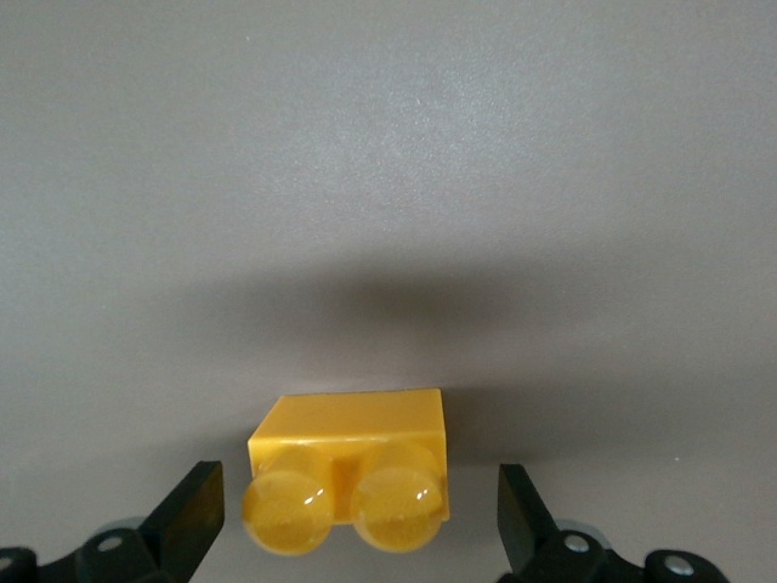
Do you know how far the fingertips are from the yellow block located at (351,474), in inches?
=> 0.8 in
